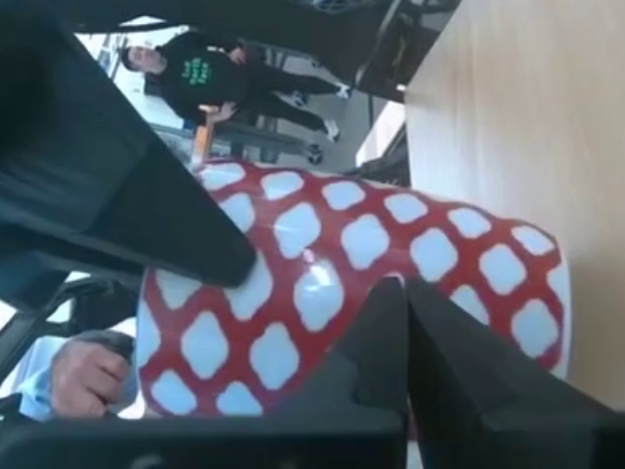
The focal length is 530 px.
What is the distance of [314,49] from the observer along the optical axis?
1.521 feet

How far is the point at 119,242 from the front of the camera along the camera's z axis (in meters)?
0.127

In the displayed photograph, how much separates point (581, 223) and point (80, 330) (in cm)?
74.4

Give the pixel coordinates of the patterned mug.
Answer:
(356, 297)

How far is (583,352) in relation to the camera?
15.7 centimetres

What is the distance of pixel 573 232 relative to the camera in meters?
0.168

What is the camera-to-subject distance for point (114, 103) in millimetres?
132

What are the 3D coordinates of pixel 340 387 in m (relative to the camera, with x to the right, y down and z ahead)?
(0.003, 0.018, 0.063)

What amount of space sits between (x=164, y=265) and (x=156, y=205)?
0.047 ft

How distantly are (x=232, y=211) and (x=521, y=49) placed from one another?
154mm

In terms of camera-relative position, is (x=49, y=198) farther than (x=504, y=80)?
No

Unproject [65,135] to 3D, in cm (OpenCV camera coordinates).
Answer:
(-5.8, -2.3, 12.9)

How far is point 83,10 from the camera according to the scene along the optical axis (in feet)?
1.243

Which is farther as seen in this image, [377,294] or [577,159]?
[577,159]

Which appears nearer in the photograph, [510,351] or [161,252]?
[510,351]

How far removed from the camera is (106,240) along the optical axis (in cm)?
12.7

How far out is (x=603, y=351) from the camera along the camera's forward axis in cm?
14.9

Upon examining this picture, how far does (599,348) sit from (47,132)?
15.9 centimetres
